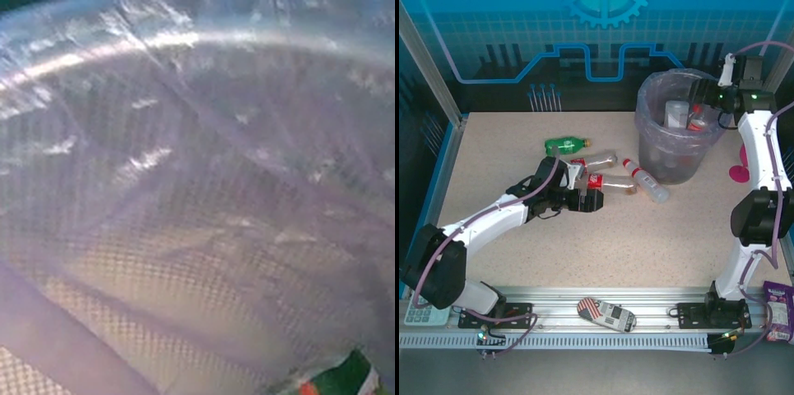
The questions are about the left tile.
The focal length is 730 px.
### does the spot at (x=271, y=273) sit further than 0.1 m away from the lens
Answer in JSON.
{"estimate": true}

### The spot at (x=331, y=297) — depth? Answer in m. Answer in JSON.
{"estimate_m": 0.259}

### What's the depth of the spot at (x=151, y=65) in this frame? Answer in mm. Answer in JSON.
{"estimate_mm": 180}

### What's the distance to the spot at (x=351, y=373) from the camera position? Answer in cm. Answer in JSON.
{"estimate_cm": 26.4}

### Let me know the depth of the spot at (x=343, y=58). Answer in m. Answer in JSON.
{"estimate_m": 0.154}

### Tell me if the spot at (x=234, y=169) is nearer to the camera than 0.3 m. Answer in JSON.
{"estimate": true}

